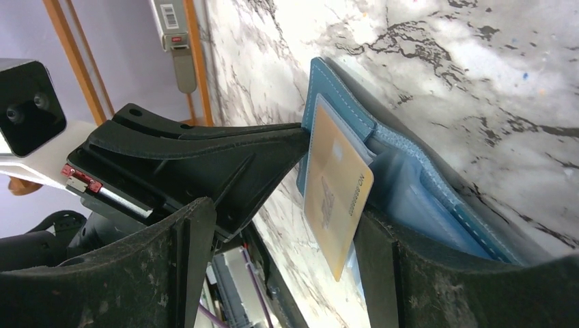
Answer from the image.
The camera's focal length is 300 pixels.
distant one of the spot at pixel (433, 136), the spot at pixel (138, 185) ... The spot at pixel (138, 185).
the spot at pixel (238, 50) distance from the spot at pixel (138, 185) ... 16.9 centimetres.
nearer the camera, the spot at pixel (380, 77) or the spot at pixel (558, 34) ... The spot at pixel (558, 34).
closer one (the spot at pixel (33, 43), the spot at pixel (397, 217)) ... The spot at pixel (397, 217).
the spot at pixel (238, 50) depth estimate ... 28.1 centimetres.
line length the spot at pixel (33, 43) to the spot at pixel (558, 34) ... 63.2 centimetres.
